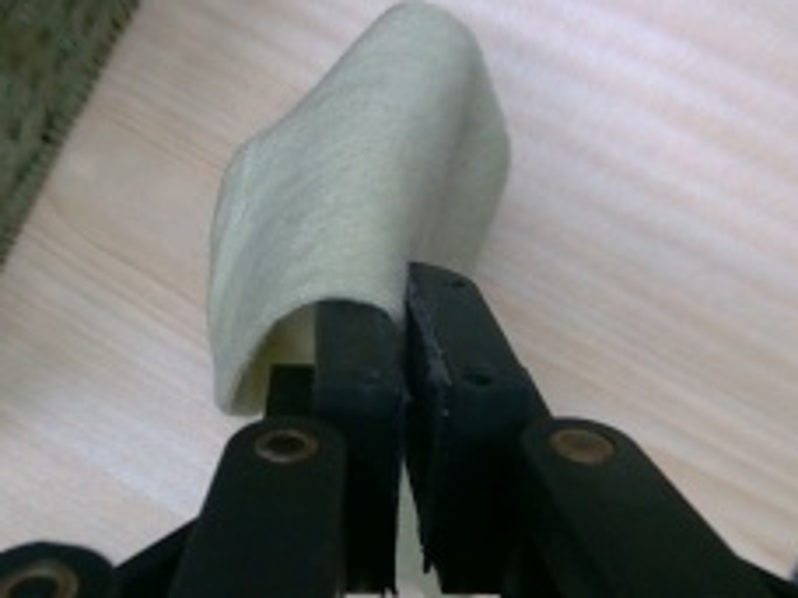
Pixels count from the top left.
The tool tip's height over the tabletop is 69 mm.
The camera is 182 mm above the tabletop.
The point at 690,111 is 0 mm above the tabletop.
